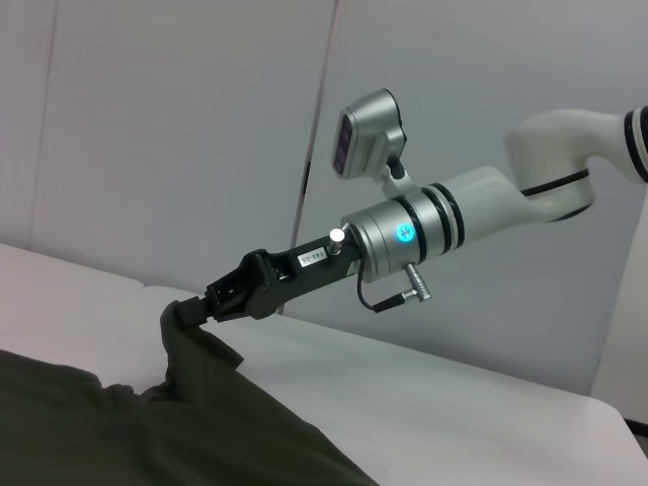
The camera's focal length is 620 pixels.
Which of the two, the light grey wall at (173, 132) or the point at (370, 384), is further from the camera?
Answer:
That would be the light grey wall at (173, 132).
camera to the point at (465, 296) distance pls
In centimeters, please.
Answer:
Estimated at 75.5 centimeters.
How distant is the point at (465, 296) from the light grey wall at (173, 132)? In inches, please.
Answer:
The distance is about 17.1 inches.
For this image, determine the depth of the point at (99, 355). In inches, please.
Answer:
Estimated at 22.3 inches.
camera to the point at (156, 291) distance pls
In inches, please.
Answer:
31.9 inches from the camera.
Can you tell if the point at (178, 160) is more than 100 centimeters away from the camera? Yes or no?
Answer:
No
